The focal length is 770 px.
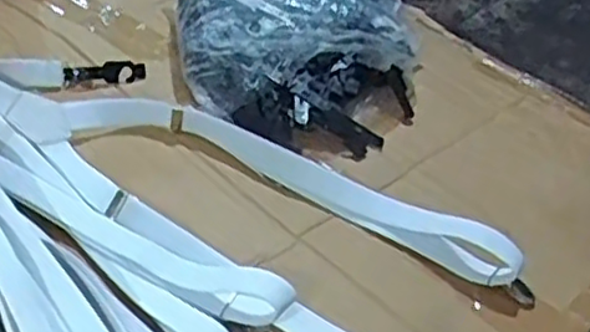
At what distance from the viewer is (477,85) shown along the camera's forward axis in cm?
83.0

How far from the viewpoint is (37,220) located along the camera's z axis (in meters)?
0.59

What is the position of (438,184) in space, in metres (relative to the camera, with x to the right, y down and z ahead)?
(0.130, 0.017, 0.707)

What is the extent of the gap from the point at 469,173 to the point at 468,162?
1.6 cm

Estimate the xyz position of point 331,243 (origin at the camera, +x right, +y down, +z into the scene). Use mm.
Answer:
(29, 62, 622)

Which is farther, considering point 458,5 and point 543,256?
point 458,5

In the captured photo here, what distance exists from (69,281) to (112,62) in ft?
0.94

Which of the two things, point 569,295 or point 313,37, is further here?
point 313,37

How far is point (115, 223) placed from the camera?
0.60m

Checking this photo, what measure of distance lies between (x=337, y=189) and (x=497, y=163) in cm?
17.4

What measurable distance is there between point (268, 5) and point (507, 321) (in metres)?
0.38

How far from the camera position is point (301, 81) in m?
0.72

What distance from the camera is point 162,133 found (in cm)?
69.6

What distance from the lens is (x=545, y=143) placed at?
75.3 cm

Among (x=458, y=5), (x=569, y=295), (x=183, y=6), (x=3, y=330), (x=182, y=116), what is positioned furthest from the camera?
(x=458, y=5)

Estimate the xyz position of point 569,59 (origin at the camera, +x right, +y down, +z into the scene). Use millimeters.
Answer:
(321, -126, 918)

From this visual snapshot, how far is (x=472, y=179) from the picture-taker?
28.00 inches

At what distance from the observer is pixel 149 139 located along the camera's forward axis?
69.3 centimetres

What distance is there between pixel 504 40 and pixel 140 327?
587 millimetres

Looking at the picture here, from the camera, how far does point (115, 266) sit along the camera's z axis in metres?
0.57

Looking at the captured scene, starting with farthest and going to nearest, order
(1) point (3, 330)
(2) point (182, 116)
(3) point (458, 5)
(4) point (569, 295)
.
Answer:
(3) point (458, 5), (2) point (182, 116), (4) point (569, 295), (1) point (3, 330)

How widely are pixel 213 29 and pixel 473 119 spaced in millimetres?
277

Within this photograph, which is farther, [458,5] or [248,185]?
[458,5]
